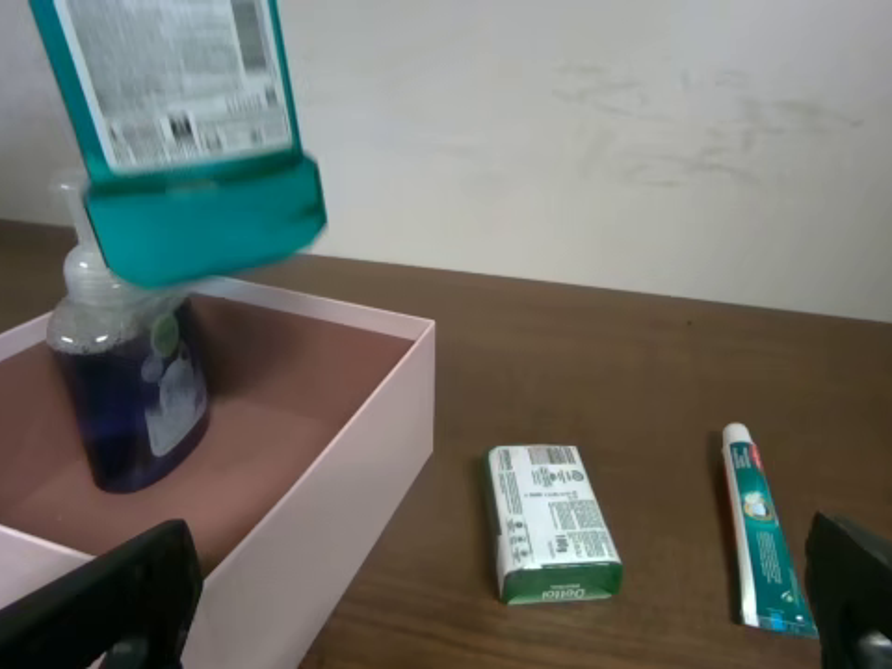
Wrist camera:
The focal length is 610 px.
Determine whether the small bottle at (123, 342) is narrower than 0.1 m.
yes
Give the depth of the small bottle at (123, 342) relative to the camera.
29.6 cm
